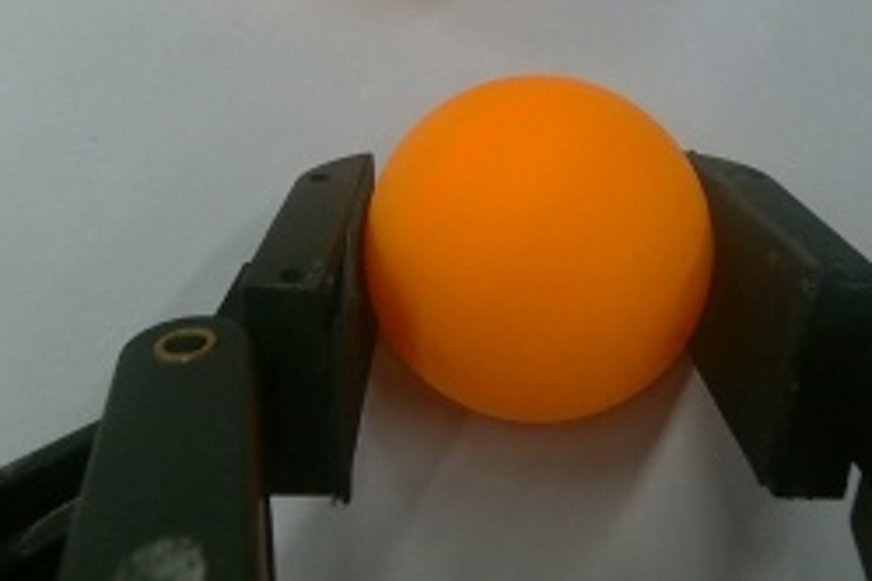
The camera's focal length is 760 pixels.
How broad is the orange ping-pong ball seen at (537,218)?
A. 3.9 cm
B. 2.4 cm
A
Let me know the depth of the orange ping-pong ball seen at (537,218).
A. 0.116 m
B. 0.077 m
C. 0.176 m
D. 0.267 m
B
